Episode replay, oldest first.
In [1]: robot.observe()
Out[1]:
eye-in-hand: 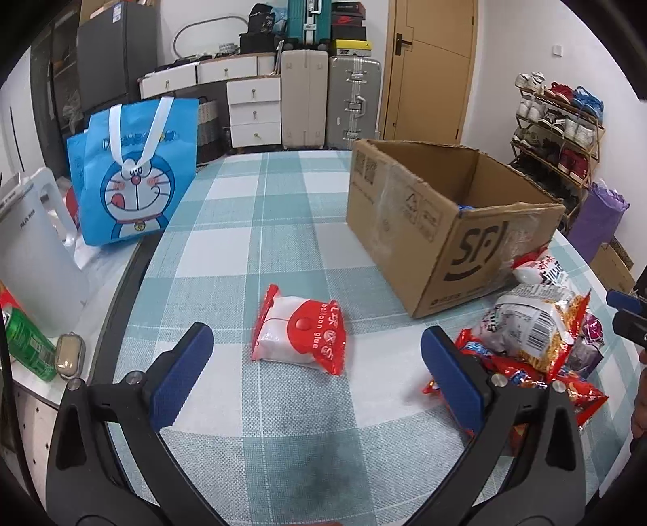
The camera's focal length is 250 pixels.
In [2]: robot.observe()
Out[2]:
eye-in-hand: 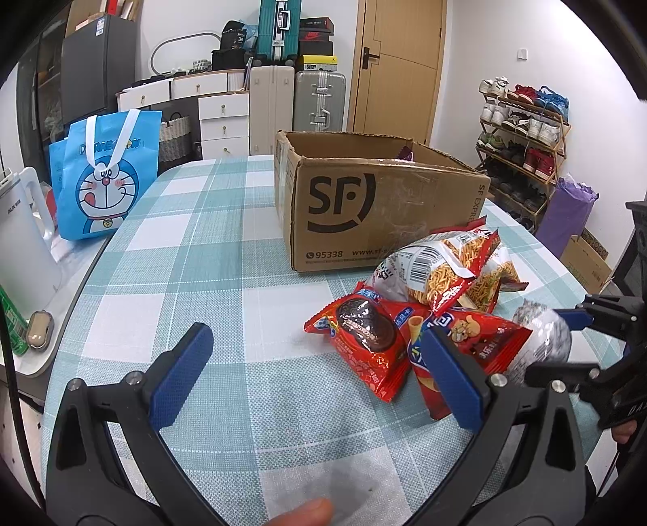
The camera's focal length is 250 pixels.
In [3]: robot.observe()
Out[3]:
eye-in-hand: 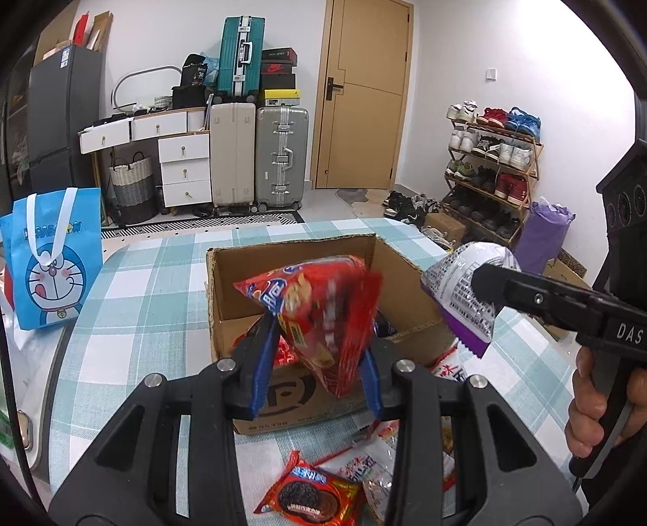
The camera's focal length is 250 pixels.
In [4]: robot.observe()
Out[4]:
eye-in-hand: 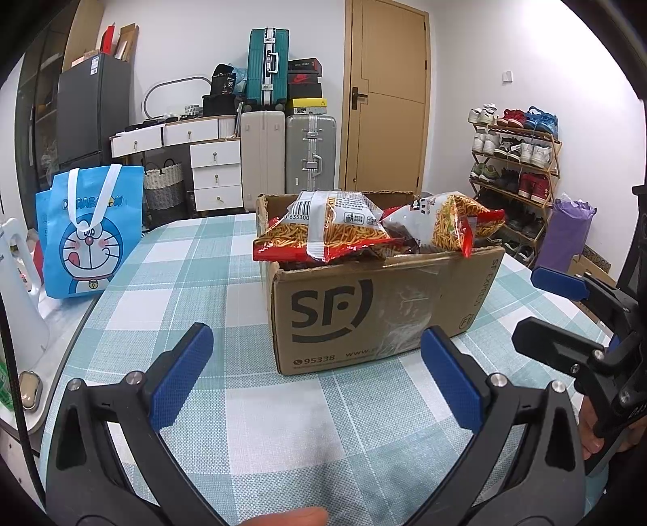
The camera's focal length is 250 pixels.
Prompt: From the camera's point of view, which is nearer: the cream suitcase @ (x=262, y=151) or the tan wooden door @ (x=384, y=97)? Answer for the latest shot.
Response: the cream suitcase

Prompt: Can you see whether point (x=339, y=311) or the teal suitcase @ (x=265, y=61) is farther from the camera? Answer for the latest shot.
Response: the teal suitcase @ (x=265, y=61)

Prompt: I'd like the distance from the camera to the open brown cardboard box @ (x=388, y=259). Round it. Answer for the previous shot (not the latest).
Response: about 28 cm

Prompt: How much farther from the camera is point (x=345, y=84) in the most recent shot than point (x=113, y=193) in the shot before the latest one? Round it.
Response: 52 cm

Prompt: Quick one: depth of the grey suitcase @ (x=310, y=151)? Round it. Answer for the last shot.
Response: about 167 cm

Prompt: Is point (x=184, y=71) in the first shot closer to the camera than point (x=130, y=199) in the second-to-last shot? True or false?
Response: true

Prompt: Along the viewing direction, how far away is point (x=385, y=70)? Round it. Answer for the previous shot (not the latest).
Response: about 200 cm

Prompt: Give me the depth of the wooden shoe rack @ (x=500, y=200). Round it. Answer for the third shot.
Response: about 125 cm

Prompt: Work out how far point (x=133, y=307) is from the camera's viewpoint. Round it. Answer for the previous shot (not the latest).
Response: about 29 cm

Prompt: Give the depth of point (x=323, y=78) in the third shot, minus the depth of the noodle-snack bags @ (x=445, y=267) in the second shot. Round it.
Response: 175 cm

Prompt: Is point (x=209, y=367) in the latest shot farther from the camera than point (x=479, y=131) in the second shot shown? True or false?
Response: false

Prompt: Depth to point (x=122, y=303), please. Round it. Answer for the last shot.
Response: about 24 cm

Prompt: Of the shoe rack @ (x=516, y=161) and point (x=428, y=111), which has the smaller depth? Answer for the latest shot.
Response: the shoe rack @ (x=516, y=161)

